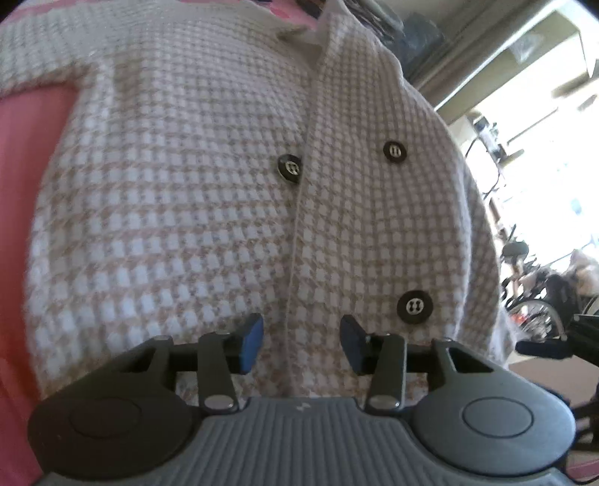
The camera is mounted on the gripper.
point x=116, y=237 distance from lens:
11 centimeters
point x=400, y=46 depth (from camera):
122 centimeters
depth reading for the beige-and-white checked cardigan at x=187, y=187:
16 centimeters
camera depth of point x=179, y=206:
15 centimeters
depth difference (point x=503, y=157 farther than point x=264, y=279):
129 centimeters
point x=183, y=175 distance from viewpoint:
16 centimeters
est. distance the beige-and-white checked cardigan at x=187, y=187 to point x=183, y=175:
1 centimeter
